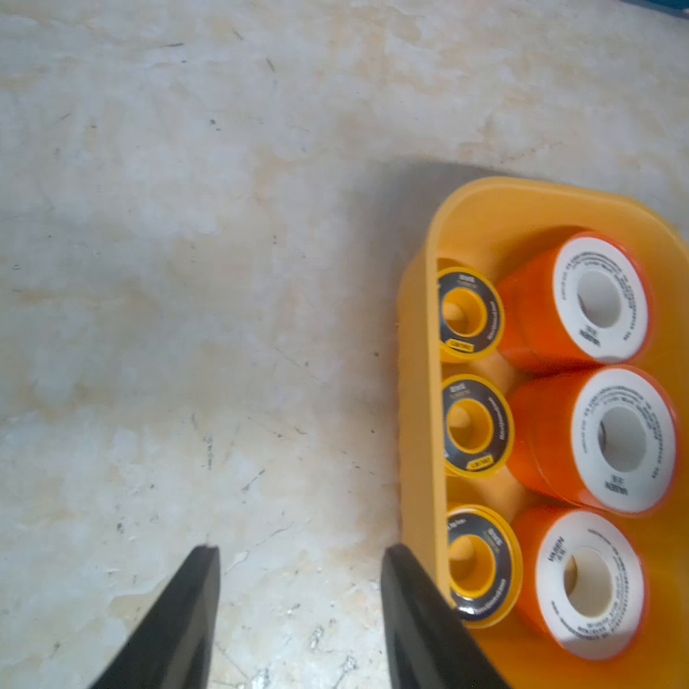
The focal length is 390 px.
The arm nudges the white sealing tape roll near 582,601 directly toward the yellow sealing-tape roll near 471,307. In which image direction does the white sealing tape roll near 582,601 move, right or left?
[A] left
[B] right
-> A
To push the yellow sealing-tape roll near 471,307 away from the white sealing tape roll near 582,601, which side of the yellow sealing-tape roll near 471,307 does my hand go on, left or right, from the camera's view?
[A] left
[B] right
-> B
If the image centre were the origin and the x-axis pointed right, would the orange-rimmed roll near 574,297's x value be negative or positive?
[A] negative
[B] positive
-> B
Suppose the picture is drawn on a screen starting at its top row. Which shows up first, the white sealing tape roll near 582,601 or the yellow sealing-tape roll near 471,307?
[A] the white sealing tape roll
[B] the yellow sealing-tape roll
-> B
